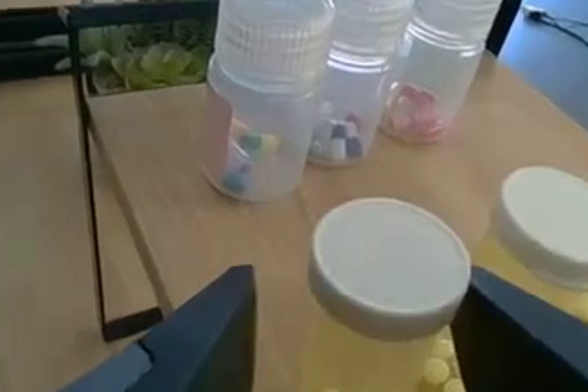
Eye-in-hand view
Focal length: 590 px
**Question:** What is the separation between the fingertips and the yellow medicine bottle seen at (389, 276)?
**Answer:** 1.7 cm

